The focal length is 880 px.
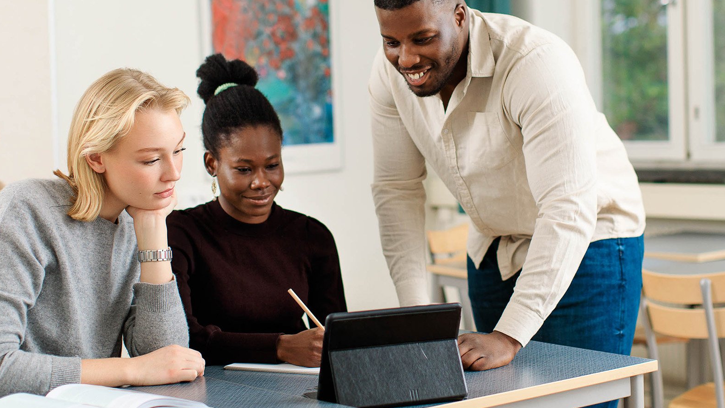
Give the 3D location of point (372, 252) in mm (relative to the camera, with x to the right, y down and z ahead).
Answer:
(58, 271, 4939)

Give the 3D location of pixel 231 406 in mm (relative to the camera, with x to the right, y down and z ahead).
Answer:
(-197, 304, 1320)

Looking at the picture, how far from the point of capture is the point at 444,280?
346 cm

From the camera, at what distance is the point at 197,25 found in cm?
424

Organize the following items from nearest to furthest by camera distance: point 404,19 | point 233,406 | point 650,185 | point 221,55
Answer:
point 233,406
point 404,19
point 221,55
point 650,185

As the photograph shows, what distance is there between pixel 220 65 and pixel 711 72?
2.77 meters

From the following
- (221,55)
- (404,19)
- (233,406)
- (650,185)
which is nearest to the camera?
(233,406)

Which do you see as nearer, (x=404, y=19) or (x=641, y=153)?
(x=404, y=19)

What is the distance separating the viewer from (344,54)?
4779 millimetres

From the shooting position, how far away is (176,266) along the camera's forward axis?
1796 mm

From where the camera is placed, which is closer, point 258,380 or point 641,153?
point 258,380

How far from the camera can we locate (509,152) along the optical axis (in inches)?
69.8

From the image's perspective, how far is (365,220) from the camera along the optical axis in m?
4.91

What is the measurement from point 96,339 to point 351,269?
329 cm

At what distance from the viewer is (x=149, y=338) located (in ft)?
5.18

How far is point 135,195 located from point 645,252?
2.33 meters

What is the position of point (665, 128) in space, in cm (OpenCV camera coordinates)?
(146, -36, 425)

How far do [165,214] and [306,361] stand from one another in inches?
14.7

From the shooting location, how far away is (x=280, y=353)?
164cm

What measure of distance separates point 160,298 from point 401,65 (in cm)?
62

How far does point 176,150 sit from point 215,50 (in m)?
2.85

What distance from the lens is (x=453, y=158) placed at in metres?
1.87

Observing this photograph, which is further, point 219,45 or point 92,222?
point 219,45
